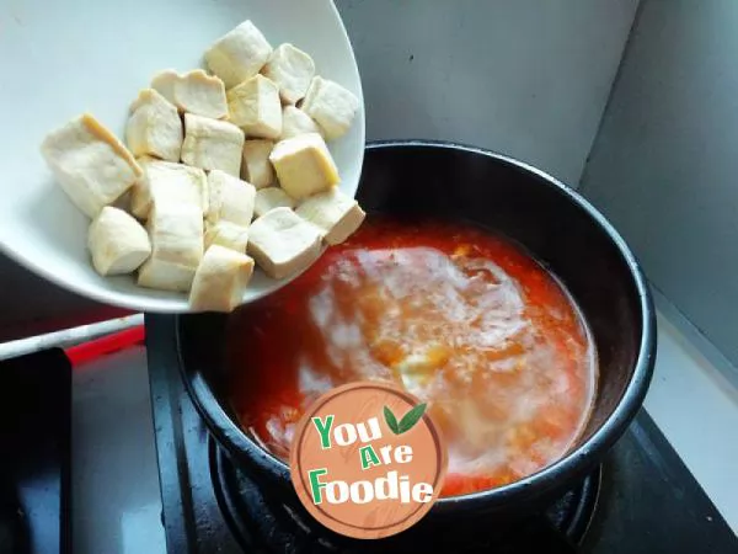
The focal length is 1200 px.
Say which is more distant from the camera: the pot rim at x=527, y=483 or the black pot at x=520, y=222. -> black pot
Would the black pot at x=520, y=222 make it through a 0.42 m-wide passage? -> yep
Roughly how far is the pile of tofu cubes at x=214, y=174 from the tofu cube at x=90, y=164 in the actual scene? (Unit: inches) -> 2.7
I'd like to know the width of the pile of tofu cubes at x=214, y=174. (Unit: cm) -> 15.2
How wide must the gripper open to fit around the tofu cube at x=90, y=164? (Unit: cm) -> 3.6
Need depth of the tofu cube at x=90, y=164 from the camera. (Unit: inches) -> 22.9
